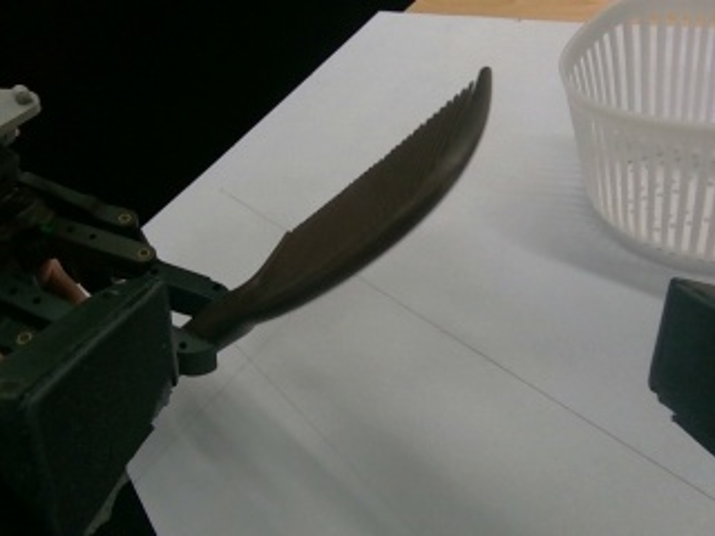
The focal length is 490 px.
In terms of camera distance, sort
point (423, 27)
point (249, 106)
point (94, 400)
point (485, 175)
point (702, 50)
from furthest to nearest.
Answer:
1. point (249, 106)
2. point (423, 27)
3. point (485, 175)
4. point (702, 50)
5. point (94, 400)

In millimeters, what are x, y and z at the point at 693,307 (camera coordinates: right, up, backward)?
(57, -7, -80)

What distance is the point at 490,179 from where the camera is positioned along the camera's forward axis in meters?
0.348

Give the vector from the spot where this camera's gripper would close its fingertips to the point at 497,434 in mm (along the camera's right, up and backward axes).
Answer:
(59, -77, -130)

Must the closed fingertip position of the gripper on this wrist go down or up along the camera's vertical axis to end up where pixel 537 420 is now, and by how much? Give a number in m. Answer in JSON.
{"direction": "down", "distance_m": 0.069}

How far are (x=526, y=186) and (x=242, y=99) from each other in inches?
42.46

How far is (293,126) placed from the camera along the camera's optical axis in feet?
1.672

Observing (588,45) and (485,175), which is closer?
(588,45)

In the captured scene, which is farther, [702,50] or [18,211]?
[702,50]

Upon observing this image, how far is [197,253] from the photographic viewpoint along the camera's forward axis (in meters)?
0.442

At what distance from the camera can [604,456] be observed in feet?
0.710

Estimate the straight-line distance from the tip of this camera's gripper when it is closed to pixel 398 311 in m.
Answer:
0.202

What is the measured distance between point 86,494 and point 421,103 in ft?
1.404

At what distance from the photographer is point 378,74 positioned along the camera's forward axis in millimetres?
501

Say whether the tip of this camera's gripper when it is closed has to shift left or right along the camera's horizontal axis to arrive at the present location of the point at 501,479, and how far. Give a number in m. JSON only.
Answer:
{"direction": "right", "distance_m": 0.058}

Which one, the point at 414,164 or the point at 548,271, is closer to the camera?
the point at 414,164

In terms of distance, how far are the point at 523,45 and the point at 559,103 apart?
0.319 feet

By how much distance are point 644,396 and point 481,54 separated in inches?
13.45

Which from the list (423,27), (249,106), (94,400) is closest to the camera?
(94,400)

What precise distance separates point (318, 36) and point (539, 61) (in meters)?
1.104

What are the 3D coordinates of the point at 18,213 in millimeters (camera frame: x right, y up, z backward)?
(-141, 23, -203)

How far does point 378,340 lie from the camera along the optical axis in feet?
1.002

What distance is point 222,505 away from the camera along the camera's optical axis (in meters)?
0.281

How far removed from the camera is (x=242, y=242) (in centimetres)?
42.5

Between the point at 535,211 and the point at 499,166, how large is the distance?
0.054 m

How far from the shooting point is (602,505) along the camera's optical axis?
0.206 m

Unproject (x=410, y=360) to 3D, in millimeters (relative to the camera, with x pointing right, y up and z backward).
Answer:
(31, -55, -288)
